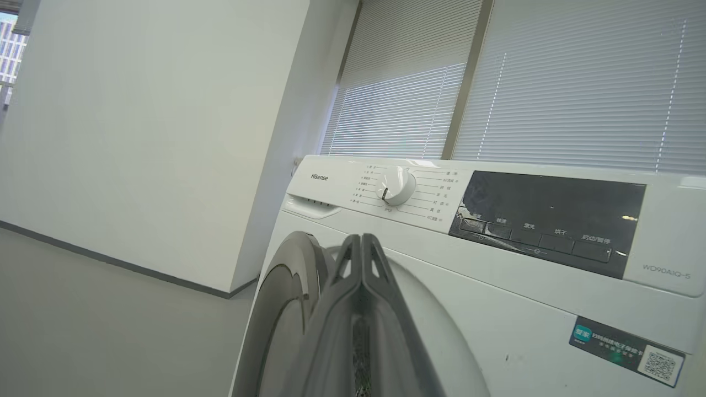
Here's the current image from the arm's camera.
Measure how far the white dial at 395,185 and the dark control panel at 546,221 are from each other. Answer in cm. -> About 16.3cm
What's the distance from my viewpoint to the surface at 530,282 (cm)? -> About 22.2cm
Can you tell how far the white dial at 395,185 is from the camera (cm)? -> About 34.3cm
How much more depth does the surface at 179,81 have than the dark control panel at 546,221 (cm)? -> About 123.3cm
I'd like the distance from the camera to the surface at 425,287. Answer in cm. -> About 28.0cm
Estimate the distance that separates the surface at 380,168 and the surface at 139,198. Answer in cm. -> About 157.0cm
